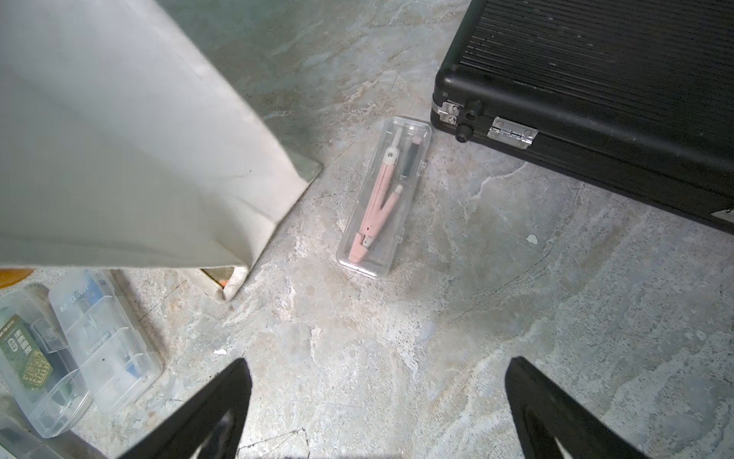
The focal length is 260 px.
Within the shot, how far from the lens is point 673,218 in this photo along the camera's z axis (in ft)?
0.687

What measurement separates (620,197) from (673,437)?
163 mm

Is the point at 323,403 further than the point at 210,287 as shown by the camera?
No

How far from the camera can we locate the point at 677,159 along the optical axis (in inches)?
6.50

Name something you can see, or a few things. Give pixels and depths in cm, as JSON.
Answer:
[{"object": "black hard case", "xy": [595, 79], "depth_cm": 18.5}]

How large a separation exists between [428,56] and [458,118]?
10.8cm

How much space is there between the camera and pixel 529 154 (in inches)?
8.48

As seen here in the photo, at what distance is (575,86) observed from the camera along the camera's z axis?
0.608 ft

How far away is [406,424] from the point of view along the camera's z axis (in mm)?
190

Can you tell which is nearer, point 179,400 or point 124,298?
point 179,400

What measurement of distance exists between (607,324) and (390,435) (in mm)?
181

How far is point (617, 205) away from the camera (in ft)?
0.714

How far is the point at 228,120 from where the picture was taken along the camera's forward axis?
0.160 metres

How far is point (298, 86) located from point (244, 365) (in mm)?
278

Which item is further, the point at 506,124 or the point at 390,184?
the point at 390,184

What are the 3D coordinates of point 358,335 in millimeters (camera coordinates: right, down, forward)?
(-12, 82, 210)

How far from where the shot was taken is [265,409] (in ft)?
0.661

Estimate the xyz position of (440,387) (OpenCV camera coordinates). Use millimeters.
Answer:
(50, 113, 194)
